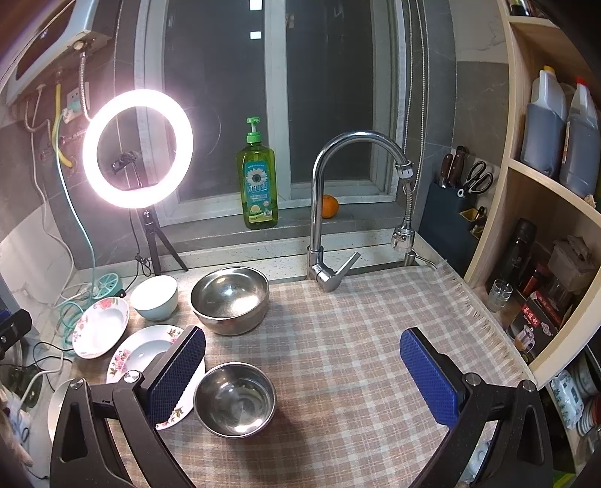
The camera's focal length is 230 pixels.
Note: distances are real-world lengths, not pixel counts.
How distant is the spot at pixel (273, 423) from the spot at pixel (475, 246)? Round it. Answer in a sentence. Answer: Between the spot at pixel (475, 246) and the spot at pixel (273, 423), the distance is 57 cm.
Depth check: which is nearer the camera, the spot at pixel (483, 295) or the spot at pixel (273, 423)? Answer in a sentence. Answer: Of the spot at pixel (483, 295) and the spot at pixel (273, 423), the shallower in depth is the spot at pixel (273, 423).
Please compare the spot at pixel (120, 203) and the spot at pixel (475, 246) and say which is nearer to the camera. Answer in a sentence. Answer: In the comparison between the spot at pixel (120, 203) and the spot at pixel (475, 246), the closer to the camera is the spot at pixel (120, 203).
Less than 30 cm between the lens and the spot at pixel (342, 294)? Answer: No
